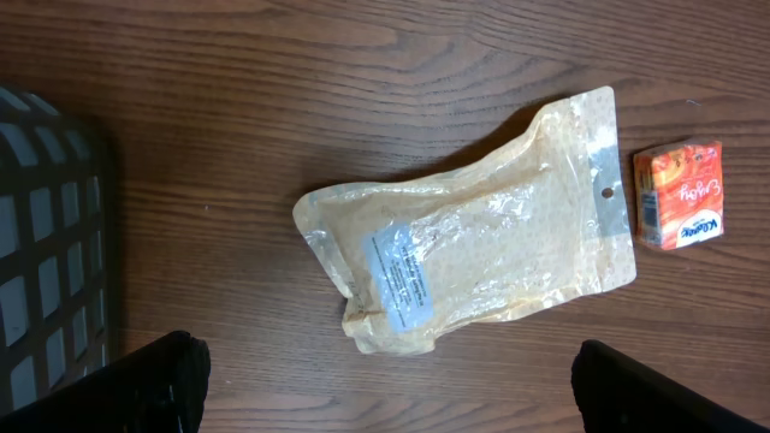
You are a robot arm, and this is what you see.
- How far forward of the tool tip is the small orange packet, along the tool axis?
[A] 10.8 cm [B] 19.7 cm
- [B]
